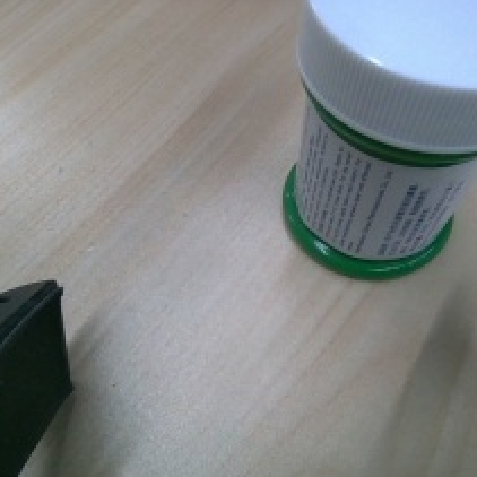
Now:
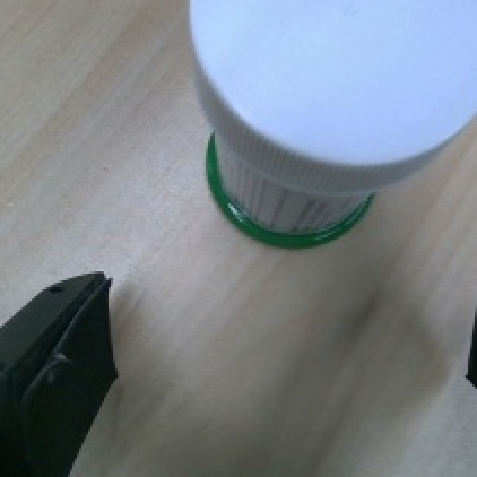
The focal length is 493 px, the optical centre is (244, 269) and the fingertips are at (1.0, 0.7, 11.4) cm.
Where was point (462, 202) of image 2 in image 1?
out of view
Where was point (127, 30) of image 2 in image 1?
[207, 103]
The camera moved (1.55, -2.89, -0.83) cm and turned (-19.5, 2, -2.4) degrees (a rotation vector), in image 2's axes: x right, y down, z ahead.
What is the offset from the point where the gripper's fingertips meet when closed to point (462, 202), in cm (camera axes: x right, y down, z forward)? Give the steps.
Same point in image 1: out of view, so can't triangulate
Depth by eye ≈ 11.9 cm
Right of the camera = (x - centre x) × depth / focal length = (462 - 244) × 11.9 / 493 = 5.3 cm
Down from the camera = (y - centre y) × depth / focal length = (202 - 269) × 11.9 / 493 = -1.6 cm
Offset = (right, down, depth) - fingertips = (5.3, -1.6, 11.9) - (1.0, 0.7, 11.4) = (4.3, -2.3, 0.5) cm
Between the fingers? no
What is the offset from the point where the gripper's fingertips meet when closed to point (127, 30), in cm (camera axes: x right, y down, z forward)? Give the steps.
Same point in image 1: (207, 103)
Lens distortion: small
Corrected for the turn = (207, 103) rotated by (19.5, -2, 2.4) degrees = (193, -121)
Parallax in y = -121 - 30 = -151 px
Pixels from centre = -121 - 269 = -390 px
Depth = (focal length × move down - pixels from centre × move ahead) / parallax = (493 × (-2.89) - (-390) × (-0.83)) / (-151) = (-1424.77 - 323.7) / (-151) = -1748.47 / (-151) = 11.6 cm
Right of the camera = (x - centre x) × depth / focal length = (127 - 244) × 11.6 / 493 = -2.8 cm
Down from the camera = (y - centre y) × depth / focal length = (30 - 269) × 11.6 / 493 = -5.6 cm
Offset = (right, down, depth) - fingertips = (-2.8, -5.6, 11.6) - (1.0, 0.7, 11.4) = (-3.8, -6.3, 0.2) cm
Between the fingers? no
